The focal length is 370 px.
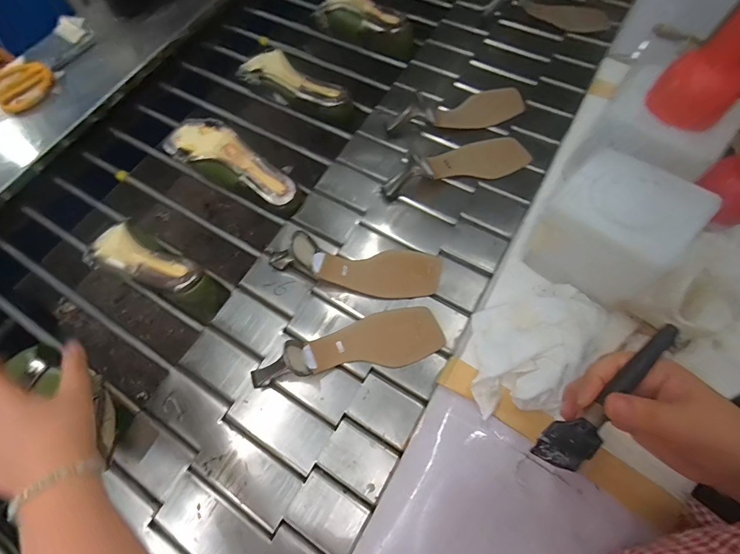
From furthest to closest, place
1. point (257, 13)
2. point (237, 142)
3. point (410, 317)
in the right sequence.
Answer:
1. point (257, 13)
2. point (237, 142)
3. point (410, 317)

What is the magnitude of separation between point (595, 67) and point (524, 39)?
16.6 cm

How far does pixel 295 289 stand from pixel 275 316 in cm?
4.6

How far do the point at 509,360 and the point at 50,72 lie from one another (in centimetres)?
90.1

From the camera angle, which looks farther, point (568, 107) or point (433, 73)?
point (433, 73)

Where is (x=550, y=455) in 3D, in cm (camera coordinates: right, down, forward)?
(12.7, 12.5, 25.8)

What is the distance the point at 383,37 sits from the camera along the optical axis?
681 mm

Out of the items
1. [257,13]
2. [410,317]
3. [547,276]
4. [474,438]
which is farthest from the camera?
[257,13]

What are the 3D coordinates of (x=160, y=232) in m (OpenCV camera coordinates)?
(-0.455, -0.097, 0.793)

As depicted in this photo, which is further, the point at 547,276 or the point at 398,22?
the point at 398,22

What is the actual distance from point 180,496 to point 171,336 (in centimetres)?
35.4

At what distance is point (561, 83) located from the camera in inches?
24.88

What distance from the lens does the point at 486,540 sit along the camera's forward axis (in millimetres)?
351

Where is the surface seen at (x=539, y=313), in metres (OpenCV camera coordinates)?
(0.185, 0.040, 0.401)

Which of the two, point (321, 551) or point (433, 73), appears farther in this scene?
point (433, 73)

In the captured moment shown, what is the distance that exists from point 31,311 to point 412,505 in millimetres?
753

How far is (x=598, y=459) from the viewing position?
371mm

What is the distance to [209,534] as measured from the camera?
40.4 cm

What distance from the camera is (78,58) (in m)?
0.673

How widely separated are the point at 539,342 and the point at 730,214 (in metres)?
0.266

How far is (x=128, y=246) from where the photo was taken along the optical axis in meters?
0.496

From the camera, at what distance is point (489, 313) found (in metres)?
0.418

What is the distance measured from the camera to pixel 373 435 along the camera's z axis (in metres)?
0.436
